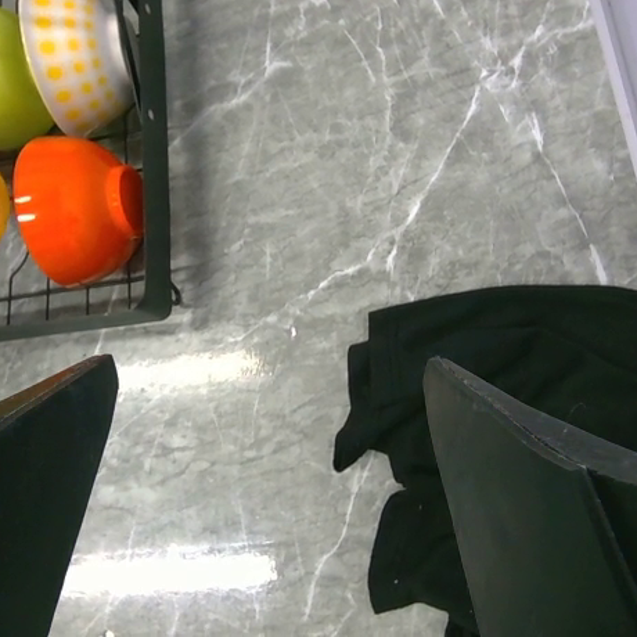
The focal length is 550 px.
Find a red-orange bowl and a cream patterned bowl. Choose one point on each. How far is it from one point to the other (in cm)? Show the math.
Red-orange bowl: pixel (76, 194), depth ≈ 36.0 cm
Cream patterned bowl: pixel (68, 28), depth ≈ 37.2 cm
Gap across the image ≈ 11.8 cm
Depth gap = 37.2 - 36.0 = 1.2 cm
Distance = sqrt(gap across the image^2 + depth gap^2) = sqrt(11.8^2 + 1.2^2) = 11.9 cm
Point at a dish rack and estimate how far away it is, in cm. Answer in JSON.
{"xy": [9, 303], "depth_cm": 46.7}
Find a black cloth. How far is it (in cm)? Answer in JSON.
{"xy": [605, 359], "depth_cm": 34.3}
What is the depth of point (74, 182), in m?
0.361
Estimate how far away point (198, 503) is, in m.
0.406
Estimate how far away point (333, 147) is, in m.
0.437
